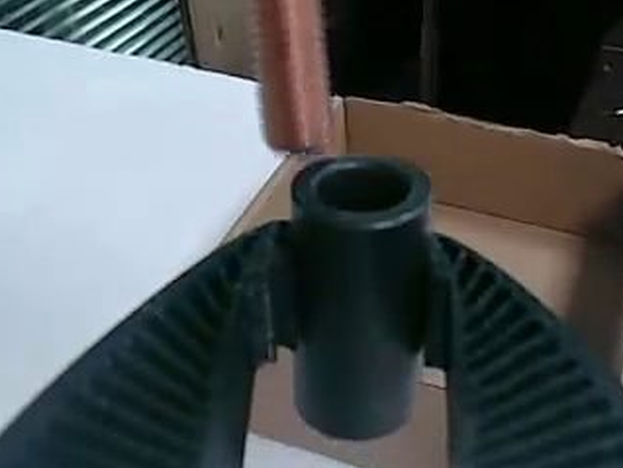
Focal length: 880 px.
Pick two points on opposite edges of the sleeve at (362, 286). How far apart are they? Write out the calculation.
Real size: about 4.5 cm
Edge pixels: (362, 155), (362, 439)
Size in the image = 439 - 155 = 284 px
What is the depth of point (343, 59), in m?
1.66
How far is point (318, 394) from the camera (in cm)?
13.9
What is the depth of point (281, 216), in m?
0.38
